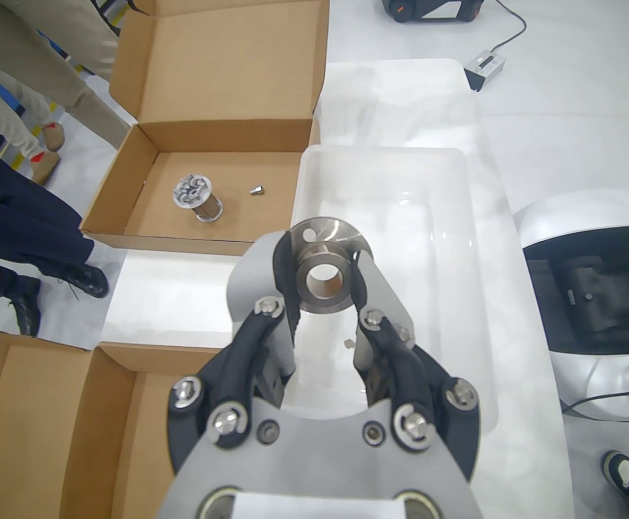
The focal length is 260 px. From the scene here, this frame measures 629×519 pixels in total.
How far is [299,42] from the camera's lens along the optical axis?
14.95 inches

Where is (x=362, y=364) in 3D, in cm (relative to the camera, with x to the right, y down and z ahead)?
(1.8, 3.9, 9.5)

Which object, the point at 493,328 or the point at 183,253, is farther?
the point at 183,253

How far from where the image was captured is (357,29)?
5.275ft

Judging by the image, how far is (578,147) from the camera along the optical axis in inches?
41.48

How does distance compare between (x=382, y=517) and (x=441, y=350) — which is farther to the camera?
(x=441, y=350)

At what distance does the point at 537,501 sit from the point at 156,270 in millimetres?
560

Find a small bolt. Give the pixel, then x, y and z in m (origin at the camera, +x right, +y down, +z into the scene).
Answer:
(256, 189), at (-0.095, -0.115, 0.413)

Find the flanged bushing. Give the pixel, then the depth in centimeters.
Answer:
(321, 306), 13.9 centimeters

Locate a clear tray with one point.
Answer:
(382, 154)

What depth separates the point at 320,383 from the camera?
300 millimetres

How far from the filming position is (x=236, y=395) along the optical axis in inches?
2.67

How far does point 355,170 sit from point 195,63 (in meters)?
0.334

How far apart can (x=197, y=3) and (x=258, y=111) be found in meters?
0.226

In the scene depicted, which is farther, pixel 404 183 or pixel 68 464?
pixel 404 183

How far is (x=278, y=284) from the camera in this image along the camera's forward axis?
10.8 centimetres

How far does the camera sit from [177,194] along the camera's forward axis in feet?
1.181

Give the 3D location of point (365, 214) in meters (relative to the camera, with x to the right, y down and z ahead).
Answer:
(0.079, -0.069, 0.392)

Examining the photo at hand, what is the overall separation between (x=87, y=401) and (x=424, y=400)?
0.364 meters

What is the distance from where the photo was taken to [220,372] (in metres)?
0.076
